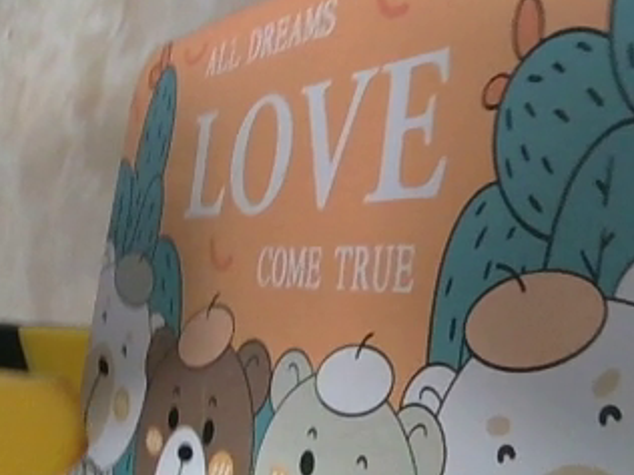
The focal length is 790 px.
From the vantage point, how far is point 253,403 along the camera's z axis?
5.81 inches

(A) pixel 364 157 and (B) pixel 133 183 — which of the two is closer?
(A) pixel 364 157

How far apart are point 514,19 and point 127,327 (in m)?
0.128

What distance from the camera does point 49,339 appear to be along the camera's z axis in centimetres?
24.8

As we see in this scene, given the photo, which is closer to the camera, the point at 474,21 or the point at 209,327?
the point at 474,21

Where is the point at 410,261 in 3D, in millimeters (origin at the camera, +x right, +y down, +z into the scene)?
(14, 4, 121)

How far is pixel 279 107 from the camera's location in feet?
0.524

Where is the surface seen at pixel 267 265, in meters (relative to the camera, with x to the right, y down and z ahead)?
(-0.009, 0.005, 0.152)

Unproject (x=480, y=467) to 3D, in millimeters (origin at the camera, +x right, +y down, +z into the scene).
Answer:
(22, 30, 103)

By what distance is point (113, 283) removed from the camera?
21.2 cm

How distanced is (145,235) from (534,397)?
12.6 cm

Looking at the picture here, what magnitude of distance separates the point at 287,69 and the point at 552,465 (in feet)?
0.319

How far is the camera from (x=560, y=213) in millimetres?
100

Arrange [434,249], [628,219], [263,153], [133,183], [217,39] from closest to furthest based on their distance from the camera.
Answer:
[628,219]
[434,249]
[263,153]
[217,39]
[133,183]

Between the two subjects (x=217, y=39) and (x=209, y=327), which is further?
(x=217, y=39)

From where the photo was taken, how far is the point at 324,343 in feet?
0.440

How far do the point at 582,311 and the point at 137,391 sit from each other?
12.3cm

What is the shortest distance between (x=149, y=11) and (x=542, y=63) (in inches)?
12.86

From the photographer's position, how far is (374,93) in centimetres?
13.6

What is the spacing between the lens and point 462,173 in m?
0.115

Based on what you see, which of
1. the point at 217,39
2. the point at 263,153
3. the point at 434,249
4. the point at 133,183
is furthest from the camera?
the point at 133,183

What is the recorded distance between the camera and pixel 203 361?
16.6 centimetres

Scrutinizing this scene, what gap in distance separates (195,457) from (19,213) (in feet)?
1.185
